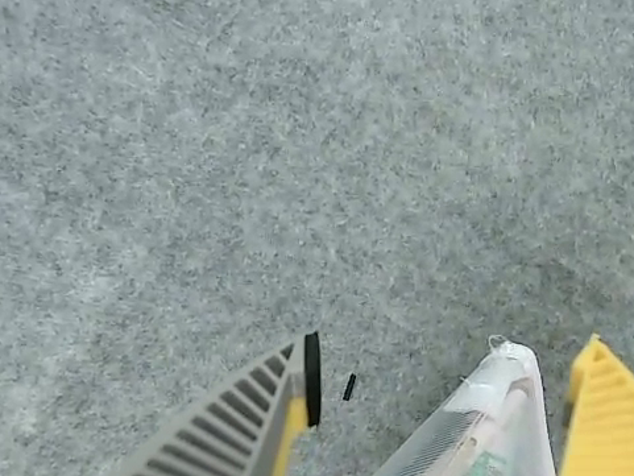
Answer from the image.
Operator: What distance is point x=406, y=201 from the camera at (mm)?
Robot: 281 millimetres
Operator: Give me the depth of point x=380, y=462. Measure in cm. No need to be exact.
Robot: 28 centimetres
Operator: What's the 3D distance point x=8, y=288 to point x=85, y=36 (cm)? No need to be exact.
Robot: 11 centimetres
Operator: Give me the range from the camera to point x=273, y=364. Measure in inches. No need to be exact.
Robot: 5 inches
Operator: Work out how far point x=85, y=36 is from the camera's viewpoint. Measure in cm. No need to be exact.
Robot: 26 centimetres
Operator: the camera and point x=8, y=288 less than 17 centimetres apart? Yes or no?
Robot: No
